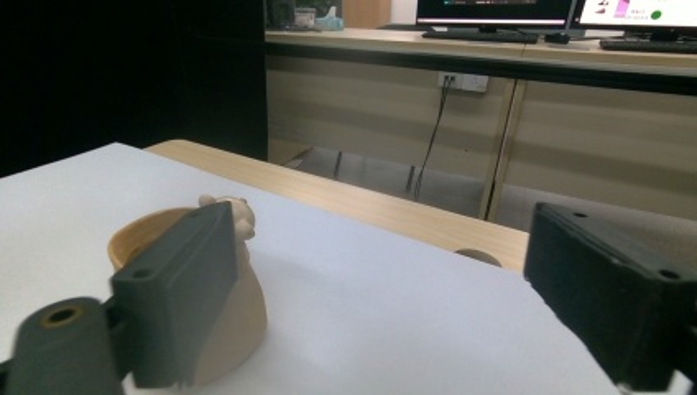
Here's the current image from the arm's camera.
Find the depth of pixel (650,293).
a) 12.9 cm
b) 6.1 cm
c) 2.8 cm

b)

Give me the range from the camera to pixel (272,260).
a) 30.6 cm
b) 15.8 cm

a)

Check the photo: how much farther is pixel (505,257) than pixel (513,311)?
a) 8.9 cm
b) 6.0 cm

a)

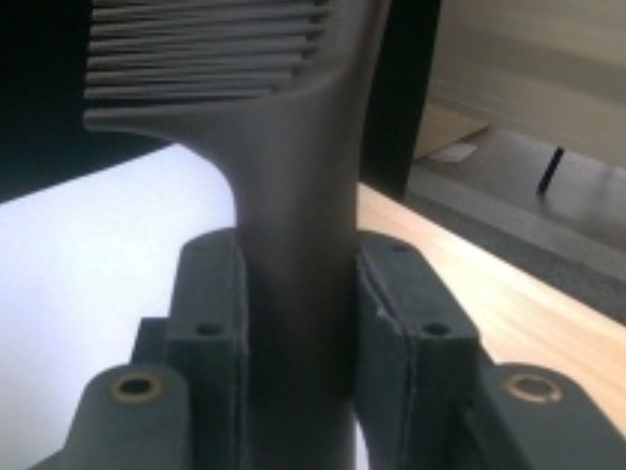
Find the depth of pixel (624,243).
a) 514.2 cm
b) 295.7 cm
c) 894.3 cm
d) 170.0 cm

d)

Give me the range from the camera to pixel (348,22).
a) 13.9 cm
b) 9.0 cm
c) 5.8 cm

b)

Check the photo: how much farther is pixel (31,330) than pixel (369,312)?
a) 93.8 cm
b) 174.3 cm
c) 50.5 cm
d) 27.2 cm

d)

